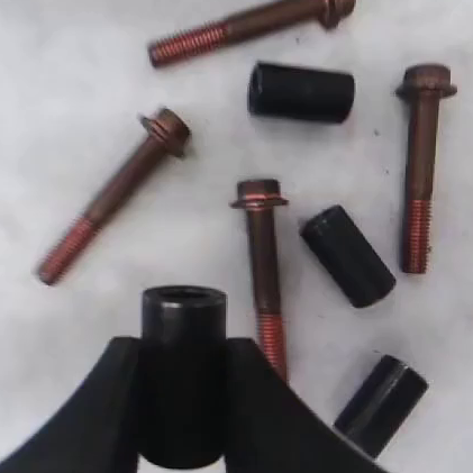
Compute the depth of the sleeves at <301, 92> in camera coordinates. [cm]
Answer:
~18.8 centimetres
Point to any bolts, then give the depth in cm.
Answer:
<262, 260>, 19.4 centimetres
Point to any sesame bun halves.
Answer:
I can't see the sesame bun halves here.
